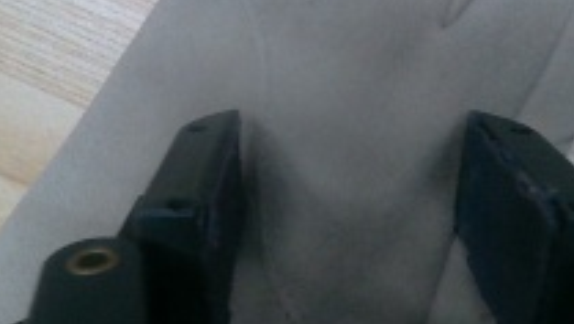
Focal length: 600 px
- From the viewpoint of this shot, is the spot at <427, 34> under 0.05 metres away?
- no
- Give the pixel coordinates of the fabric.
- <352, 171>
- How far is it from the spot at <460, 163> over to the spot at <391, 122>?
- Straight line: 0.013 metres.
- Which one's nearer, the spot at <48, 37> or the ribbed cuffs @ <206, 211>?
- I can't see the ribbed cuffs here.
